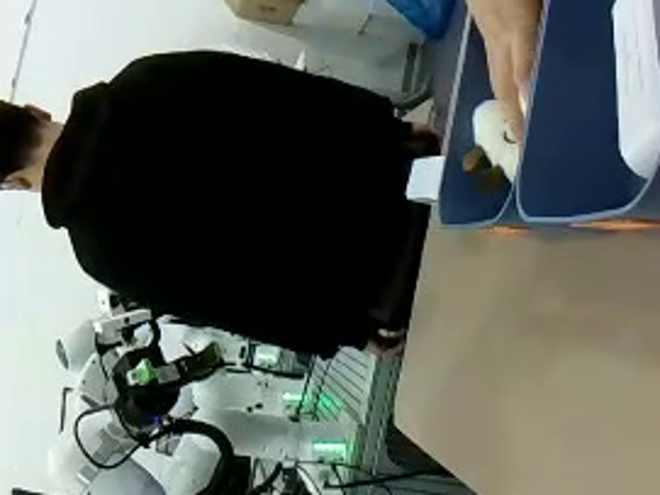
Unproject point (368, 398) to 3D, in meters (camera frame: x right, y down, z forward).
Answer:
(0.093, 0.359, 2.073)

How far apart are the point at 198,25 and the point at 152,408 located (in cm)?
454.4

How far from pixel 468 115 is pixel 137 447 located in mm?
655

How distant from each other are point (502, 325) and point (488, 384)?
0.06 meters

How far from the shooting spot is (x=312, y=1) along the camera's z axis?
5824 mm

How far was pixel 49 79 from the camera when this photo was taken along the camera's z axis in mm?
4992

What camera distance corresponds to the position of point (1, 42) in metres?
4.87

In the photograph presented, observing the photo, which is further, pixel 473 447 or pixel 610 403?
pixel 473 447

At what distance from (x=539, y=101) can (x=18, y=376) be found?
4.76 meters

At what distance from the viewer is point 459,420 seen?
90.6 centimetres

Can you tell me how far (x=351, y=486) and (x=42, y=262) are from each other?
3.43 m

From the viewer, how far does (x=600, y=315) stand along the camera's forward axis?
638mm

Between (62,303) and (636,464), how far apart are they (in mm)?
4746

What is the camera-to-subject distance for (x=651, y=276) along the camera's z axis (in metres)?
0.58

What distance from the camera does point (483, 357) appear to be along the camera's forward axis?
880mm

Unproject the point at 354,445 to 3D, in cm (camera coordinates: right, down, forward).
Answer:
(5.8, 47.0, 206.2)

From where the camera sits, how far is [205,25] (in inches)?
210.54

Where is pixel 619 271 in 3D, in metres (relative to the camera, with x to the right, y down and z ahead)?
(0.214, 0.016, 0.626)

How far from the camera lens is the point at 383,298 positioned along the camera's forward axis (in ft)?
5.77
